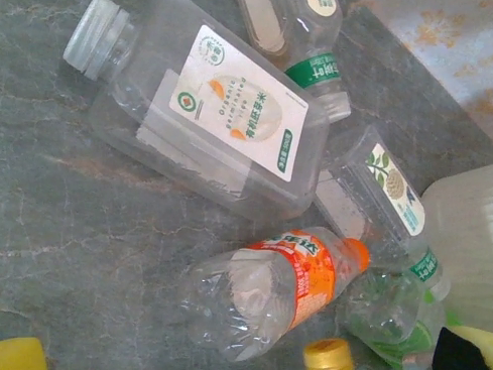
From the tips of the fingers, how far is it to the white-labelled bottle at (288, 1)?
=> ~25.3 centimeters
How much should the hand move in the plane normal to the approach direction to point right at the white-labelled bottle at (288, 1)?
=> right 3.4 centimeters, up 7.8 centimeters
